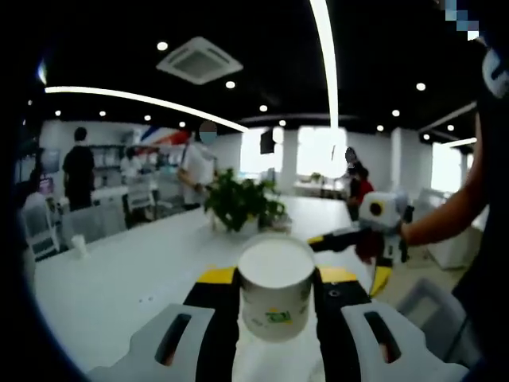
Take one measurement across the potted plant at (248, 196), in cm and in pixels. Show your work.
Physical size ≈ 32.3 cm
Edges: (213, 213), (274, 184)
Apparent size = sqrt((274 - 213)^2 + (213 - 184)^2) = 68 px
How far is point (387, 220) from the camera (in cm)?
22.7
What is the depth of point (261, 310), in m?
0.092
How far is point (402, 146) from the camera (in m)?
3.383
